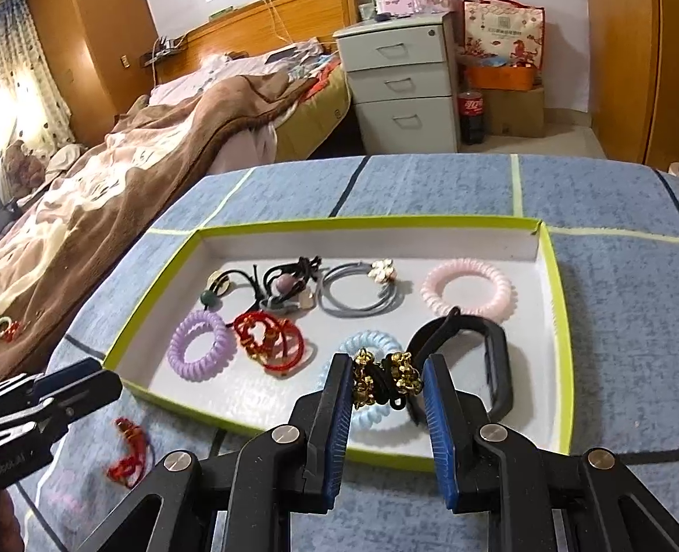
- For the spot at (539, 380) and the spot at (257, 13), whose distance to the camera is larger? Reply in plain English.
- Ranking the spot at (539, 380) and the spot at (257, 13) by depth, the farther comes out as the spot at (257, 13).
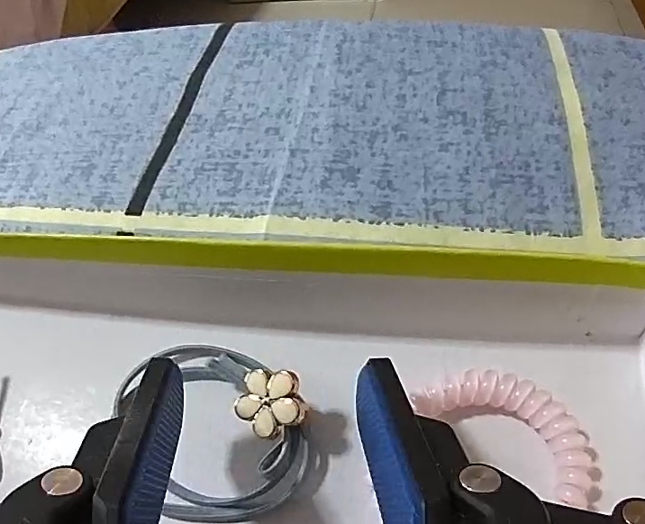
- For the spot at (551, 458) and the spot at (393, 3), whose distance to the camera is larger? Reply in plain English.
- Ranking the spot at (551, 458) and the spot at (393, 3) by depth, the farther comes out as the spot at (393, 3).
